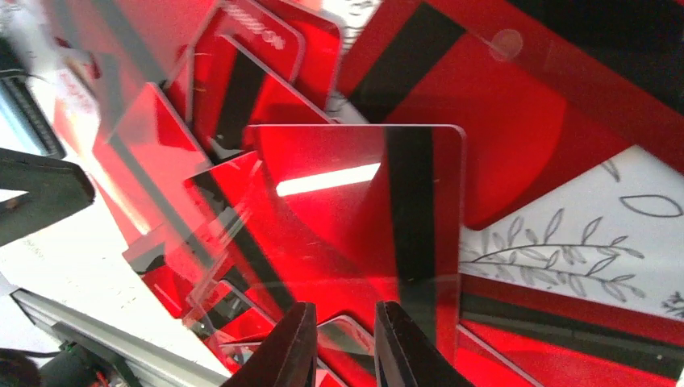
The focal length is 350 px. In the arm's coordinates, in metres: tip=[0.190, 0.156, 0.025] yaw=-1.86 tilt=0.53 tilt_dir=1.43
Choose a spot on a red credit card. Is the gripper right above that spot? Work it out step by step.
Red credit card: pixel (250, 97)
Going straight down, the gripper lands at: (374, 286)
Offset right in the picture ~ -0.039 m
Offset up in the picture ~ 0.054 m
Picture right, in the arm's axes = (cos(yaw), sin(yaw)) = (cos(-1.86), sin(-1.86)) = (-0.285, -0.958)
Picture up, in the arm's axes = (-sin(yaw), cos(yaw)) = (0.958, -0.285)
Move = offset right * picture right + offset up * picture up = -0.039 * (-0.285, -0.958) + 0.054 * (0.958, -0.285) = (0.063, 0.022) m
Target = tip + move = (0.190, 0.156) + (0.063, 0.022) = (0.253, 0.178) m
Distance to move = sqrt(0.063**2 + 0.022**2) = 0.067 m
Lined up (within 0.02 m)? 0.067 >= 0.02, so no
